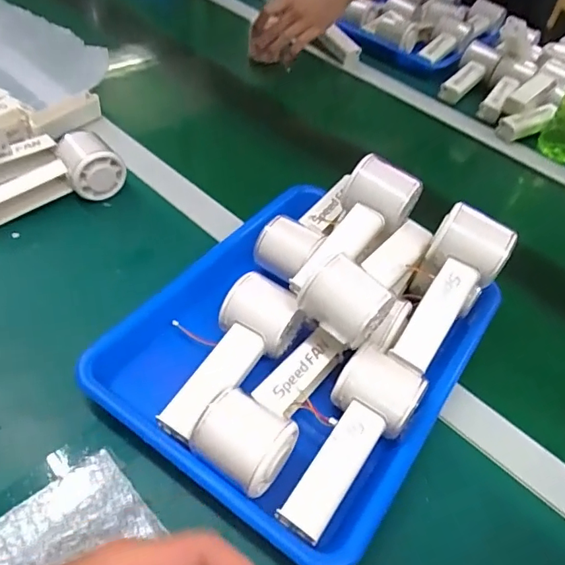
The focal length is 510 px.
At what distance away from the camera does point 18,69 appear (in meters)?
0.780

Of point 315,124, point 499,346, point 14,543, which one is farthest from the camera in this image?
point 315,124

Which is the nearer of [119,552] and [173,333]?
[119,552]

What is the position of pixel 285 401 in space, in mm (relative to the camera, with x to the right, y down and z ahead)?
(2, 90, 386)

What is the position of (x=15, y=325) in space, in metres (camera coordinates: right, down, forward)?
(-0.242, 0.039, 0.464)

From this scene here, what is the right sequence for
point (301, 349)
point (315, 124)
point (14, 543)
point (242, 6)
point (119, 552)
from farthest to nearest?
point (242, 6), point (315, 124), point (301, 349), point (14, 543), point (119, 552)

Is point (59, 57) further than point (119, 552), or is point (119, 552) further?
point (59, 57)

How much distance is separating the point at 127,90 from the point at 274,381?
466mm

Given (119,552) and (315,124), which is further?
(315,124)

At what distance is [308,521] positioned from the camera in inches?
13.48

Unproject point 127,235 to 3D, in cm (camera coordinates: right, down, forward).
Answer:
(-16.2, -4.9, 53.7)

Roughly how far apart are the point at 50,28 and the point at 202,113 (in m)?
0.247

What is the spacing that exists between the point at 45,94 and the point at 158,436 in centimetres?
67.9

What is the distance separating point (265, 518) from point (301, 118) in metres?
0.665

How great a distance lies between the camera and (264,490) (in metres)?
0.362

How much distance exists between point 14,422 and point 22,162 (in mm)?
309

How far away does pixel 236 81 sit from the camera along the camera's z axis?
0.787m

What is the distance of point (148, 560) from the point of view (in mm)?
236

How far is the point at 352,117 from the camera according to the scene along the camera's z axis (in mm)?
856

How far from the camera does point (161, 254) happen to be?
20.42 inches

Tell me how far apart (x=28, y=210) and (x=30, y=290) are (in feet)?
0.331

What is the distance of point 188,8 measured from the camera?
98.3cm

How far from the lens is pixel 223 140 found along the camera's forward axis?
2.629 ft
